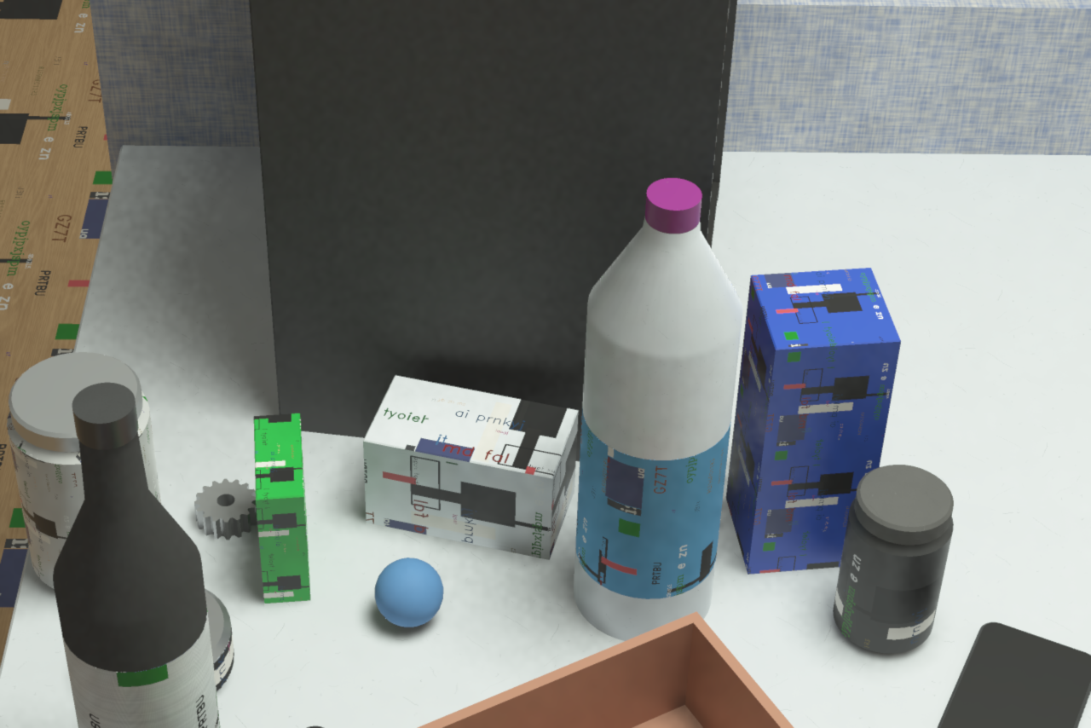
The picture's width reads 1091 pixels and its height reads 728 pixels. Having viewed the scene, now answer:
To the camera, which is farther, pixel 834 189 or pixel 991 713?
pixel 834 189

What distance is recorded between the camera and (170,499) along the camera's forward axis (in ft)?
4.64

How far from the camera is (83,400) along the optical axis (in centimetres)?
103.1

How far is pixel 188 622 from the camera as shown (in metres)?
1.10

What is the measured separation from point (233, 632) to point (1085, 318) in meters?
0.68

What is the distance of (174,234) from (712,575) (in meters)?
0.55

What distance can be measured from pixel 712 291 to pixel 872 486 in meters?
0.18

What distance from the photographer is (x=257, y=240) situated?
1.63 m

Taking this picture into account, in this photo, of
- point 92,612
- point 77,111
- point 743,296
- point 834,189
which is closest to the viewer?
point 92,612

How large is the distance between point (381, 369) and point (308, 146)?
17.9cm

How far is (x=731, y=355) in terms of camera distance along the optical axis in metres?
1.20

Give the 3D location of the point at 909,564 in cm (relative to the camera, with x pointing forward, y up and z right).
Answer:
(126.8, -11.9, 21.5)

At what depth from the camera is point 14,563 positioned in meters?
2.48

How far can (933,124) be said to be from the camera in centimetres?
172.5

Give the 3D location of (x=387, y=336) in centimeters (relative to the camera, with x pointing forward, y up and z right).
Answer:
(140.3, 1.8, -10.4)

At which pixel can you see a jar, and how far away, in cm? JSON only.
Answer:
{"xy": [893, 558], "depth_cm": 126.6}

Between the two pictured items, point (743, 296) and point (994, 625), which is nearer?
point (994, 625)

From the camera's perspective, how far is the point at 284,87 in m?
1.29
